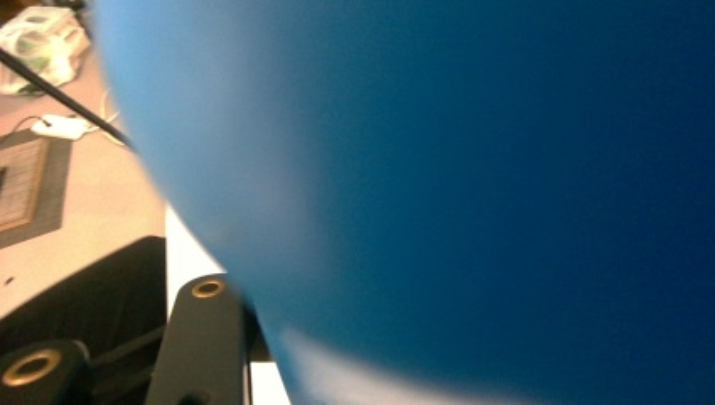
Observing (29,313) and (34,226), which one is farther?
(34,226)

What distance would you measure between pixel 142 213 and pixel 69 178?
15.56 inches

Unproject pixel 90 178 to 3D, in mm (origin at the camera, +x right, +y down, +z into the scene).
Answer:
(-976, -88, 1332)

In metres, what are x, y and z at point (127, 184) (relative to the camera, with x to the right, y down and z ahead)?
(-0.814, -0.061, 1.292)

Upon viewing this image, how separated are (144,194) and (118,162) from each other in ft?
0.74

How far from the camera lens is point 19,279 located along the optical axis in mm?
1123

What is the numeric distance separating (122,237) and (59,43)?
1.27 m

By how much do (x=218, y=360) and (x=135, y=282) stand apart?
0.41 meters

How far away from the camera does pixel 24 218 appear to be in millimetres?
1252

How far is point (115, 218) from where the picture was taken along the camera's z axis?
3.971 ft

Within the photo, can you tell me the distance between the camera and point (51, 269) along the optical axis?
1.13 metres

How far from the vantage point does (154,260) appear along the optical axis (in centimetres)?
42.4

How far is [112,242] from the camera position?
116.1 centimetres

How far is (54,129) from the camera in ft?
4.97

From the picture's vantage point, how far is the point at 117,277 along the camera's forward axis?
416 millimetres

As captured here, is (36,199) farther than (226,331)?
Yes

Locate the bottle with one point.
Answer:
(462, 194)

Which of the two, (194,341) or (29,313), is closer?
(194,341)
